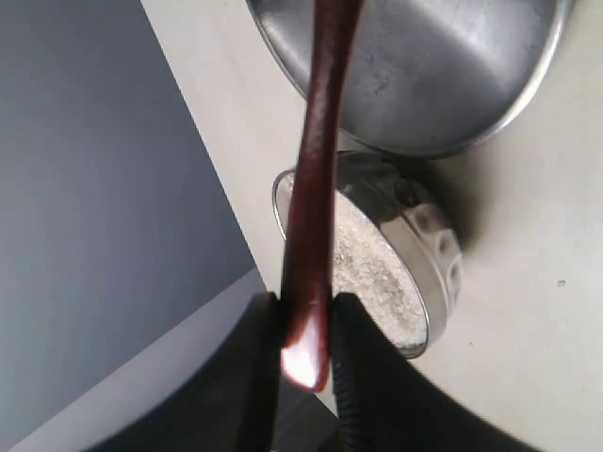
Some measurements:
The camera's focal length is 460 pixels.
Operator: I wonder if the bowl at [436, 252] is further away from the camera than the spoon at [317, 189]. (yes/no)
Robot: yes
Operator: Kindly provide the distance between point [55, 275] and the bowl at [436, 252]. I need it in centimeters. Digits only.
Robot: 80.2
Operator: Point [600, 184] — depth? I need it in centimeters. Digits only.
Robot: 19.6
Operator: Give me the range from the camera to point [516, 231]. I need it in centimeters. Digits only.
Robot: 24.8
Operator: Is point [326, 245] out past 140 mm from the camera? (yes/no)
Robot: no
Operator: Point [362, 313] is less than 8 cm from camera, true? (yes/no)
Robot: no
